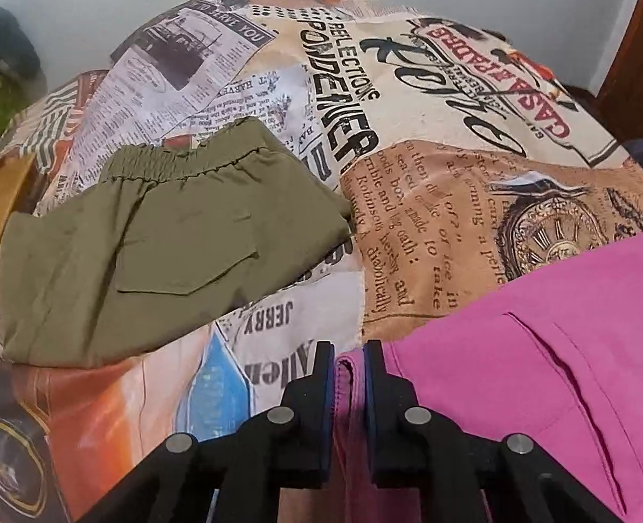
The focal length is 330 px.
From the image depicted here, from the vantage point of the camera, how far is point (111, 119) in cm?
33.2

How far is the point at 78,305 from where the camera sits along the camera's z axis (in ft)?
0.66

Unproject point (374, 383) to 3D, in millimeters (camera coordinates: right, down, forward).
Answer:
(15, 35, 89)

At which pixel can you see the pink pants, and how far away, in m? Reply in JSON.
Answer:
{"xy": [591, 369], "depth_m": 0.105}

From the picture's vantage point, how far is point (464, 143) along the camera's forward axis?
0.787 feet

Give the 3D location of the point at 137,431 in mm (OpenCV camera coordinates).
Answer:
(-114, 101, 159)

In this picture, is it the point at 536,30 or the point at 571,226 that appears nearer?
the point at 571,226

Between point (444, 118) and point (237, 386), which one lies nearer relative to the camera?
point (237, 386)

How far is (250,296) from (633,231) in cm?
34.1

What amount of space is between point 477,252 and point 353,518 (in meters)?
0.15

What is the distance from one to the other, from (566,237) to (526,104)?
0.727ft

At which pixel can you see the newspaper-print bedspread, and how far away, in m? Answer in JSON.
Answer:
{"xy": [435, 223], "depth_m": 0.174}

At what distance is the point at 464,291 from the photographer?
0.15 m

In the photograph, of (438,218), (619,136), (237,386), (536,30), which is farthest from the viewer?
(619,136)

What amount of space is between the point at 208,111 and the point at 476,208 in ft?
1.09

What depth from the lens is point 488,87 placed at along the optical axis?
322 millimetres

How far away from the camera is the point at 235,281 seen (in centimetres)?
23.3

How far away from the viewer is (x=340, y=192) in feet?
0.82

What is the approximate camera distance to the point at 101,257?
22.1 centimetres
